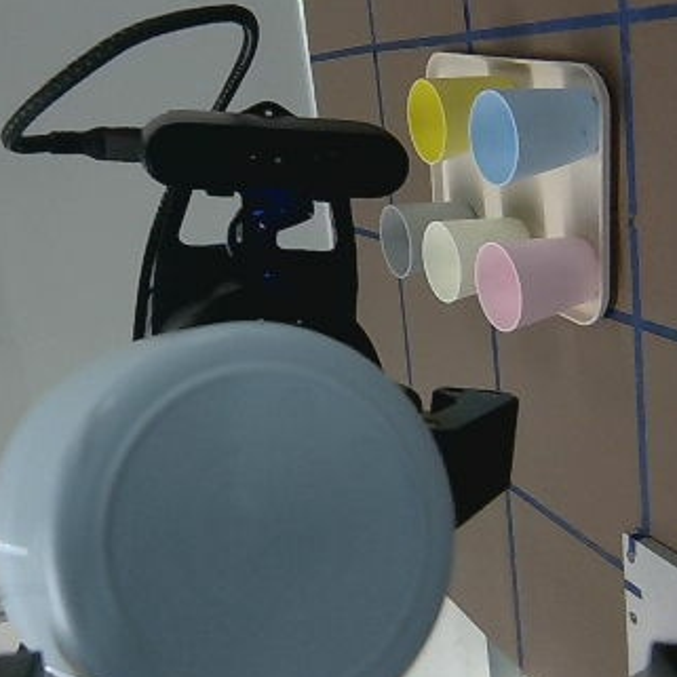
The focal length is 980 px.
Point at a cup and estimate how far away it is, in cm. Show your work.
Position in the image: (528, 131)
Endpoints: (471, 137), (597, 137)
Apparent span = 597 - 471 = 126 px
True span: about 10.0 cm
Distance = focal length * true span / apparent span = 980 * 10.0 / 126 = 77.8 cm
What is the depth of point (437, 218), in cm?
99.6
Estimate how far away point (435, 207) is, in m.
1.005
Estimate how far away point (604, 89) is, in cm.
75.9
